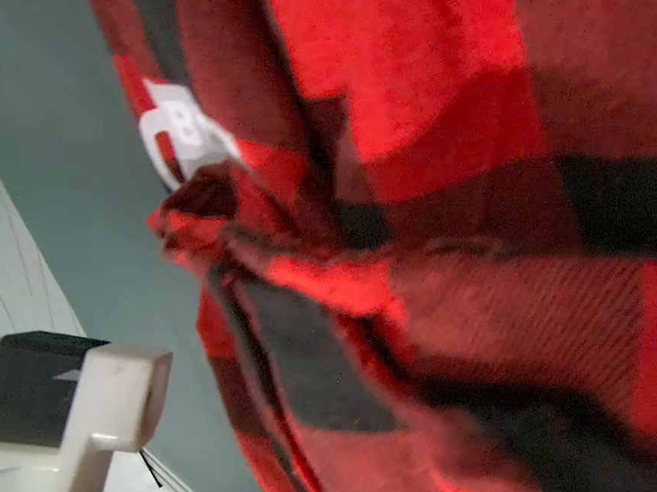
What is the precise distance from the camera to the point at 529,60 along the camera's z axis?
87mm

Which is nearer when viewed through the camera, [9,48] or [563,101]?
[563,101]

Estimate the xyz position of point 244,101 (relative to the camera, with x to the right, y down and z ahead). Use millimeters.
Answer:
(-20, -35, 146)

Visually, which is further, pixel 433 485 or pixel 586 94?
pixel 433 485

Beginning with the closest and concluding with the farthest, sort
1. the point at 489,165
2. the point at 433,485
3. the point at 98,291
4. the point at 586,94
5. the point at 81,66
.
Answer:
the point at 586,94 → the point at 489,165 → the point at 433,485 → the point at 81,66 → the point at 98,291

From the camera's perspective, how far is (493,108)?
9.7 centimetres

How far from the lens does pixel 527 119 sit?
0.307ft

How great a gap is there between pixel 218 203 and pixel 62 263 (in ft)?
1.46

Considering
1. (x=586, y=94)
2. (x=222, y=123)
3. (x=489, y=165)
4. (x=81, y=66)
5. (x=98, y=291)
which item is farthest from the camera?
(x=98, y=291)

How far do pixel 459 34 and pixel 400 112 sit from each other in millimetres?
18

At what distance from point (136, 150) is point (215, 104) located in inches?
5.86

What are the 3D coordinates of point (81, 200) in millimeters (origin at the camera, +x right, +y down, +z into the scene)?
(-164, -27, 408)

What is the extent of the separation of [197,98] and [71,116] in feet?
0.71

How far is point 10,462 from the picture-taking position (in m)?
0.18

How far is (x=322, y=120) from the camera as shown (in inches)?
5.53

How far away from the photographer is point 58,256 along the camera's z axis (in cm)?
56.3

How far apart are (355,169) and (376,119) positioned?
13 millimetres

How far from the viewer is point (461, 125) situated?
101 millimetres

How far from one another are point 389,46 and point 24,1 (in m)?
0.29

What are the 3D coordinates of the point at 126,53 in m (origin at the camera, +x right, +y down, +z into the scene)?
(-0.064, -0.060, 0.198)

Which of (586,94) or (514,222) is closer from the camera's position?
(586,94)

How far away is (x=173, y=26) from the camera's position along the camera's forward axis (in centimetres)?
15.0

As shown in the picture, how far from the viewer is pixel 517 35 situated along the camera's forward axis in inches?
3.38
